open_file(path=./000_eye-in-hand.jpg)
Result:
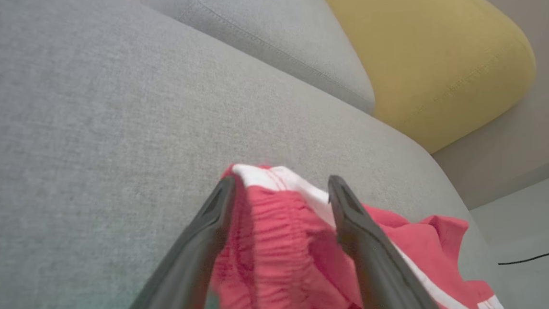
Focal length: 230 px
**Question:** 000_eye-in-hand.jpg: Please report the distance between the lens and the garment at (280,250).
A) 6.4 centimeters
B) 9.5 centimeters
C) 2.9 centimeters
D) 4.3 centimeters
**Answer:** B) 9.5 centimeters

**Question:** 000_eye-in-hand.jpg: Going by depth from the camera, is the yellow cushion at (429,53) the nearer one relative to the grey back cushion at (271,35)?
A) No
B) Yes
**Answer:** A) No

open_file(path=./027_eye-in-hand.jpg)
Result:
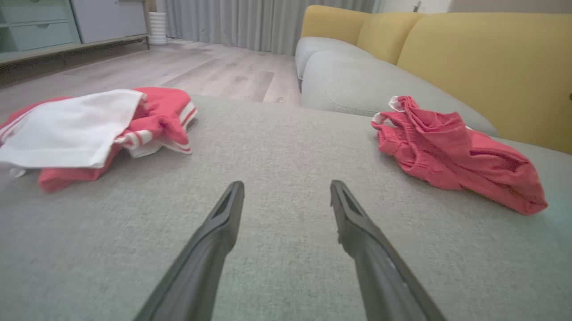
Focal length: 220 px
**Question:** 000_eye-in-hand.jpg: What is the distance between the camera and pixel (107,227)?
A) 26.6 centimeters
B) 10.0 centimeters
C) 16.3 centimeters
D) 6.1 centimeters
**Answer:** B) 10.0 centimeters

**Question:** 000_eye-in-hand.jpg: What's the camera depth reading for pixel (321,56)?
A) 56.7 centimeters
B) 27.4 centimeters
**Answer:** A) 56.7 centimeters

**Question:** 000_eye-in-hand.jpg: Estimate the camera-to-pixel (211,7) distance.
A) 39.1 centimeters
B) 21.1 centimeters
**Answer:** A) 39.1 centimeters

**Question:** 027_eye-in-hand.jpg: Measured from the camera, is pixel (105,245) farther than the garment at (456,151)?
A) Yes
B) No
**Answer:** B) No

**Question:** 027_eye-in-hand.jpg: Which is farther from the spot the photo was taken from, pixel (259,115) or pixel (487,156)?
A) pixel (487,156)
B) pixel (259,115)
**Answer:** B) pixel (259,115)

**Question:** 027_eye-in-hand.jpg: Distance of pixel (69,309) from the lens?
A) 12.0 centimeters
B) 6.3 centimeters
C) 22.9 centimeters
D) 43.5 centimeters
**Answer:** A) 12.0 centimeters

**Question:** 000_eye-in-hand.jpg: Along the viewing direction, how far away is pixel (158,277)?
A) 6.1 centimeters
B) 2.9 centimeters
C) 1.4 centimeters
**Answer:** A) 6.1 centimeters

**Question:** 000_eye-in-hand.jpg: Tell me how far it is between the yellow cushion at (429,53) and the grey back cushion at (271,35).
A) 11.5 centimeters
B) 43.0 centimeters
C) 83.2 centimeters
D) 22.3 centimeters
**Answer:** B) 43.0 centimeters

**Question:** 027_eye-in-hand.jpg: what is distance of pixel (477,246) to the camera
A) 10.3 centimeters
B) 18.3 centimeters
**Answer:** B) 18.3 centimeters

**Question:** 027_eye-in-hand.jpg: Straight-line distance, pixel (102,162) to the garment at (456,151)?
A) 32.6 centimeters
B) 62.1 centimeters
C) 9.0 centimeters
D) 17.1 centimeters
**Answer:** A) 32.6 centimeters

